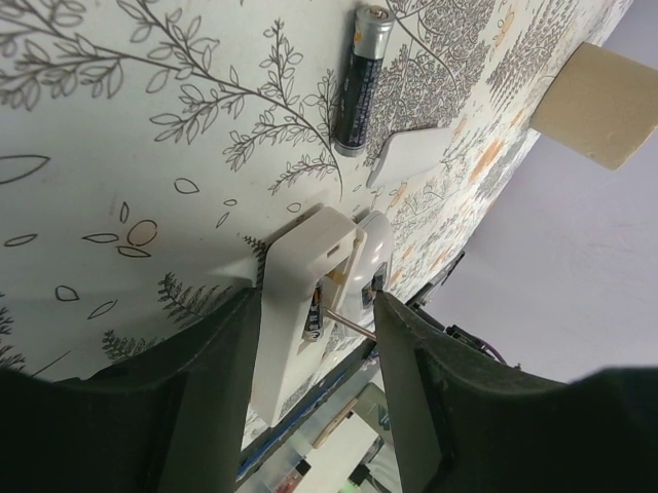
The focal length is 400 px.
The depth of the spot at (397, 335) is 10.6 centimeters.
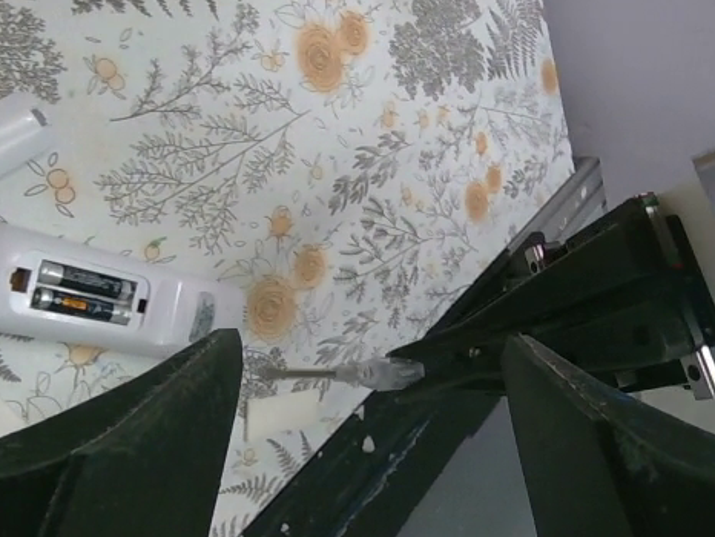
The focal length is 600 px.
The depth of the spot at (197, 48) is 33.8 centimeters.
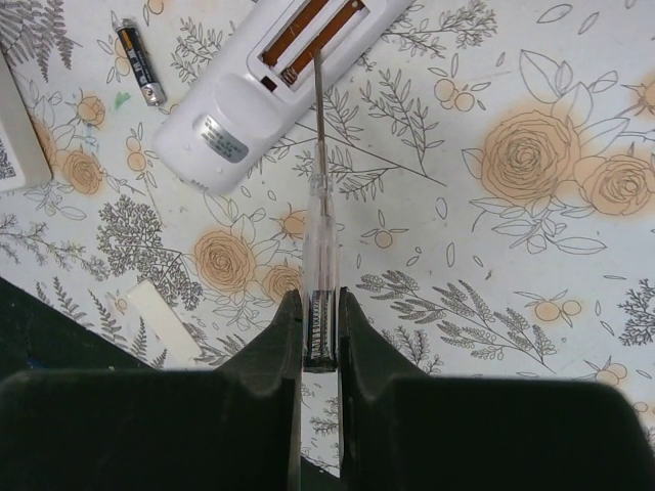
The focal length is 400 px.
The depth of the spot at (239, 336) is 25.7 centimeters.
